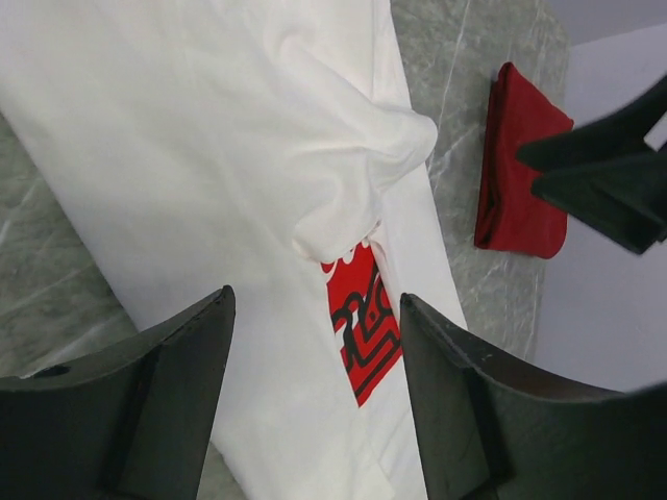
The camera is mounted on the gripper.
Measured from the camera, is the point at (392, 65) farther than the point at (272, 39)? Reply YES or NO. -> YES
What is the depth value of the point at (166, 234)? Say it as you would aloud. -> twenty-one centimetres
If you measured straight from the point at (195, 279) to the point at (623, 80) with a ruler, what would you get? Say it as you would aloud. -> seventy-four centimetres
